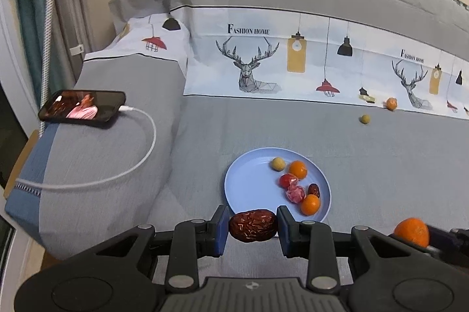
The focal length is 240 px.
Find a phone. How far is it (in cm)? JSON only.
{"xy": [83, 105], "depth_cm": 31.6}
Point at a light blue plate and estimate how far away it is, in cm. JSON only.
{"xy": [248, 175], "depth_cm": 47.1}
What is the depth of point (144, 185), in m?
0.317
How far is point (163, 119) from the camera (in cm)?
40.4
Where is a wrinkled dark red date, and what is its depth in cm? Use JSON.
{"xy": [253, 226], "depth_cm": 12.8}
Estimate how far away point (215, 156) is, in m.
0.504
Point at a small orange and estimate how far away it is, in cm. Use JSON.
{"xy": [391, 103], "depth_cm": 67.8}
